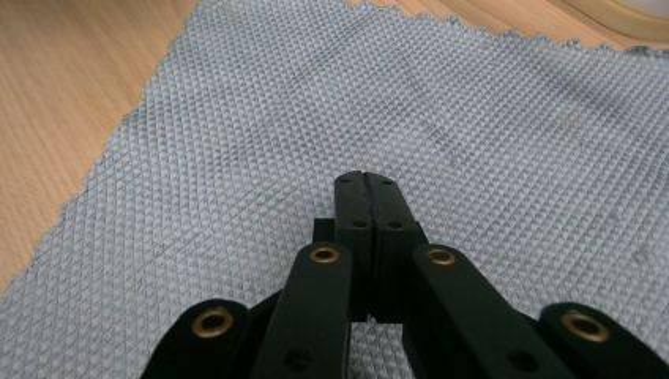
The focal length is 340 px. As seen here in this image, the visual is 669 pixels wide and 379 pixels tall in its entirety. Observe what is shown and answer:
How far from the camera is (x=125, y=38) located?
0.505 ft

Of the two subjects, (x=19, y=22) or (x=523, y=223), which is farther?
(x=19, y=22)

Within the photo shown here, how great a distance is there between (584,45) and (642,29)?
2.4cm

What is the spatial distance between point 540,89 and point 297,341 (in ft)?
0.474

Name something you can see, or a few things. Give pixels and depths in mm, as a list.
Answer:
- weave [489, 119]: 134 mm

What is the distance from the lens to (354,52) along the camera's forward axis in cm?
14.8

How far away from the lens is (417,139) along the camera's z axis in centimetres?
13.0

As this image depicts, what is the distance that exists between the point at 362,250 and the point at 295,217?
0.126 ft

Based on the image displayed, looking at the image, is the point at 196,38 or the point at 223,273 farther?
the point at 196,38

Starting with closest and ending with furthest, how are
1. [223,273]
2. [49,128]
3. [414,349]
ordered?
[414,349] < [223,273] < [49,128]

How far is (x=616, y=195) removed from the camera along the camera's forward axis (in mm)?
120

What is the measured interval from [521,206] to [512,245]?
15mm

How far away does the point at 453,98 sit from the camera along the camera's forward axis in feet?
0.455

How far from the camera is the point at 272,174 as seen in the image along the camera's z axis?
12.3 centimetres

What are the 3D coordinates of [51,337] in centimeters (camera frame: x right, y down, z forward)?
(-8.4, 4.4, 10.2)

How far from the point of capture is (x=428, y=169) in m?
0.125

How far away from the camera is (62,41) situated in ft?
0.505

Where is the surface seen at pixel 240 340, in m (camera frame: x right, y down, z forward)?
(-0.014, 0.023, 0.052)
